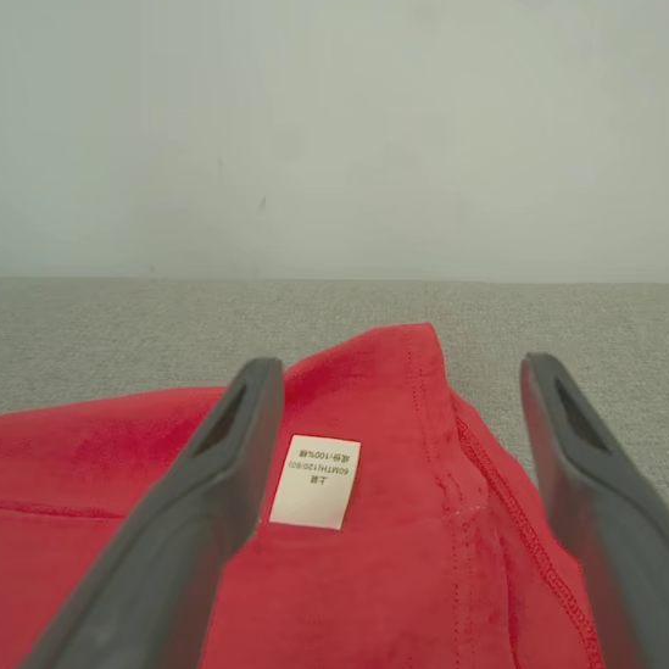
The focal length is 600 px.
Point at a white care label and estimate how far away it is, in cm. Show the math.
Pixel: (321, 460)
Edge pixels: (305, 525), (325, 437)
Span in pixels = sqrt((325 - 305)^2 + (525 - 437)^2) = 90 px
Real span ≈ 3.2 cm
Distance = focal length * real span / span in pixels = 600 * 3.2 / 90 = 21.3 cm
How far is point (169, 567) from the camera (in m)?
0.070
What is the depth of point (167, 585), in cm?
6.8
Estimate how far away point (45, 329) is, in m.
0.340
